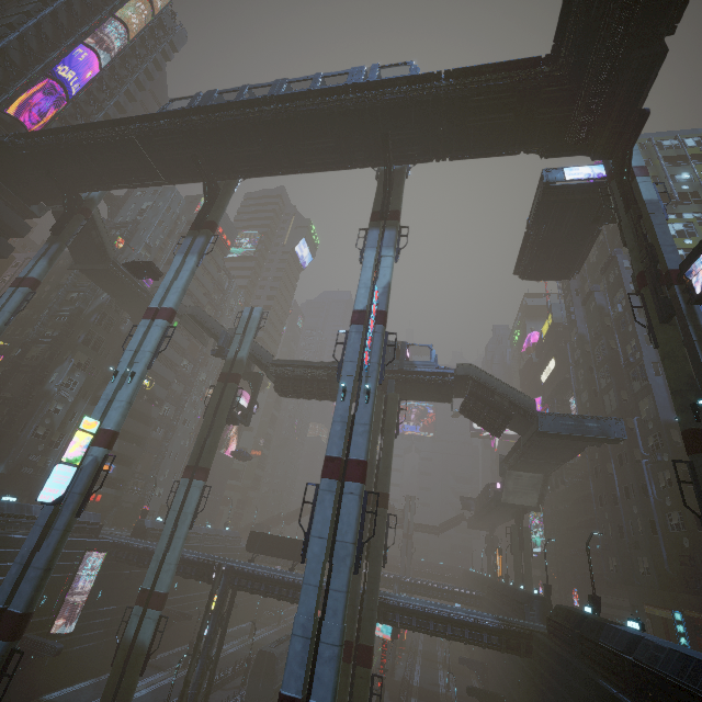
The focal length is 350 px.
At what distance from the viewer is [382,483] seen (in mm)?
26484

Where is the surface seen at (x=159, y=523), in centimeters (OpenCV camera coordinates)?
(-2352, 2123, 4312)

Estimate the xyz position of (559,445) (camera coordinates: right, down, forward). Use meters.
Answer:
(18.98, 8.62, 31.88)

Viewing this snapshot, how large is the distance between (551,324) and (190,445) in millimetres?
68297

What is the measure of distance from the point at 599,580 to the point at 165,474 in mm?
64085

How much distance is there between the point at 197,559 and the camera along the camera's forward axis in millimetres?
33344

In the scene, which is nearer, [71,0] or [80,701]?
[80,701]

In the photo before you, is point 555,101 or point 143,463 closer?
point 555,101

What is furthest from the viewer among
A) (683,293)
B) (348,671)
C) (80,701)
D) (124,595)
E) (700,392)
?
(124,595)

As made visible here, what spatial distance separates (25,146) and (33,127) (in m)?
12.2

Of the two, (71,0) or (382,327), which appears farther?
(71,0)

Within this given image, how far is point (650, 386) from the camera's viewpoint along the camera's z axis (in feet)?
98.0

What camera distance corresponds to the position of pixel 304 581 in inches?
597

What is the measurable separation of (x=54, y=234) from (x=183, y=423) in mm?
39121

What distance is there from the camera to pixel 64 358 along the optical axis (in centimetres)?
4219

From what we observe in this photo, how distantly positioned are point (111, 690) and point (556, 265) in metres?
47.8

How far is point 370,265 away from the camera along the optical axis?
23.5 metres

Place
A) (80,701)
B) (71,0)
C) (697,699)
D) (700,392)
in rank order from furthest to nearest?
1. (71,0)
2. (80,701)
3. (700,392)
4. (697,699)

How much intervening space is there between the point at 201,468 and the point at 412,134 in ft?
102

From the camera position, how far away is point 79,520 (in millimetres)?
32938

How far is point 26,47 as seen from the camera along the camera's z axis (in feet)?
114

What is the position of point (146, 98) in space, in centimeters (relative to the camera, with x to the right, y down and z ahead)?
(-3273, -4045, 5616)

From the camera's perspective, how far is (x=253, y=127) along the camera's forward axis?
2608 centimetres
